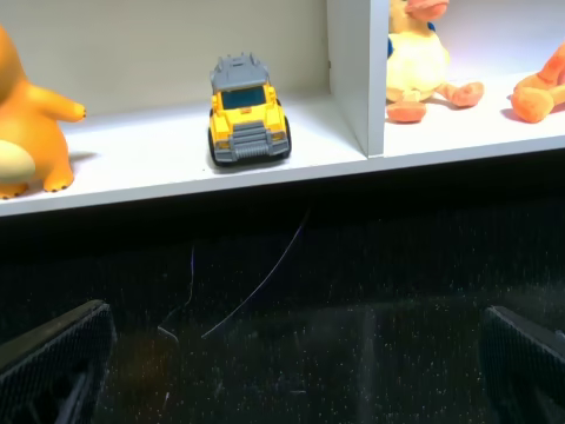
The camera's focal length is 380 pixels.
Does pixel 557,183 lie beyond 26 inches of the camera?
no

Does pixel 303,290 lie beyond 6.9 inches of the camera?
yes

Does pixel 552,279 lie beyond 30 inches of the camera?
no

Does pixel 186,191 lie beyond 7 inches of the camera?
yes

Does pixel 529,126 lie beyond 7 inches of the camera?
yes

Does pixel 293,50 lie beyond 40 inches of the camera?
no

